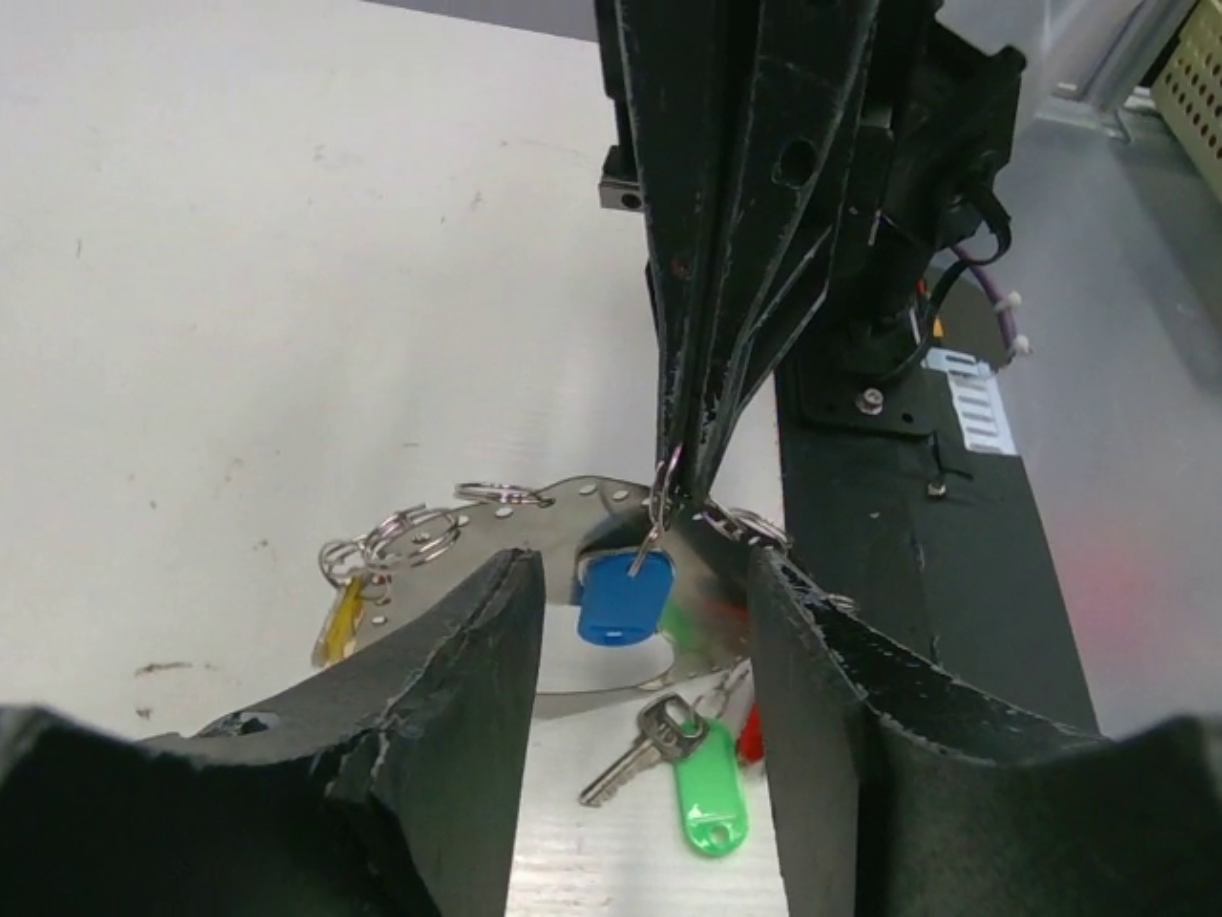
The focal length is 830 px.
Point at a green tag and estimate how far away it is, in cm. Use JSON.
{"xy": [709, 772], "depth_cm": 29.9}
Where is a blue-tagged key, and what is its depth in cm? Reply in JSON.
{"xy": [625, 600], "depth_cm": 21.1}
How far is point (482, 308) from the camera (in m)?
0.415
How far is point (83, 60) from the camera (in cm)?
46.4
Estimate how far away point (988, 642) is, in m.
0.353
